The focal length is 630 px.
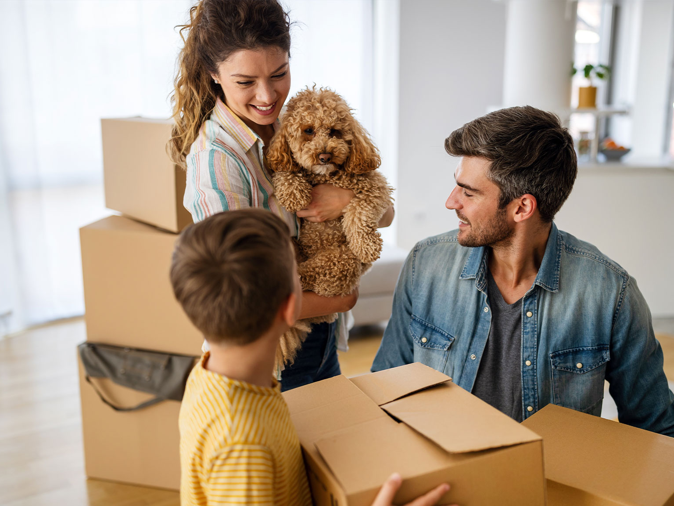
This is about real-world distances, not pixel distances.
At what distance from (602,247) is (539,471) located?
3271 millimetres

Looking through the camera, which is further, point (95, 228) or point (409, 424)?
point (95, 228)

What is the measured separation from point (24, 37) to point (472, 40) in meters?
3.20

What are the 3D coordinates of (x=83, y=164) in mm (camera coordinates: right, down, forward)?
(-1608, -564, 4065)

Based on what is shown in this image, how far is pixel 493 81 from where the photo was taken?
5143 millimetres

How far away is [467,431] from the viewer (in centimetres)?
86

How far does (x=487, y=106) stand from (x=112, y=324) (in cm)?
397

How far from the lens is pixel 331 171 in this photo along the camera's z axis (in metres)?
1.47

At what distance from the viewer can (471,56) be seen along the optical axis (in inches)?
198

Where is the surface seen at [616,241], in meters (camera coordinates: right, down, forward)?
(1.73, -0.07, 3.78)

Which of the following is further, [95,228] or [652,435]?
[95,228]

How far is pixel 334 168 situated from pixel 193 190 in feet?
1.08

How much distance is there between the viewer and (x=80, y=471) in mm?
2452

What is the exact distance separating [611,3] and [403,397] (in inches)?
220

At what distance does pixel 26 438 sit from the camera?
2689mm

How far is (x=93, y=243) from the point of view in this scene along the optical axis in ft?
7.04

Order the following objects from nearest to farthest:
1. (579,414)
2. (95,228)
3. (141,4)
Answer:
(579,414)
(95,228)
(141,4)

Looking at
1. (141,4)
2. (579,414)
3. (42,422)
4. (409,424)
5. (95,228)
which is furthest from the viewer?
(141,4)

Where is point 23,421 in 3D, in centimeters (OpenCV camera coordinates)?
(-137, 74, 283)

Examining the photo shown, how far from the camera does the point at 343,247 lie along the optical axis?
1489 mm

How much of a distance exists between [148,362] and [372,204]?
1.09 metres

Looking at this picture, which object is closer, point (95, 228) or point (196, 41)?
point (196, 41)

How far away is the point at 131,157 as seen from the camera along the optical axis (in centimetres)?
211
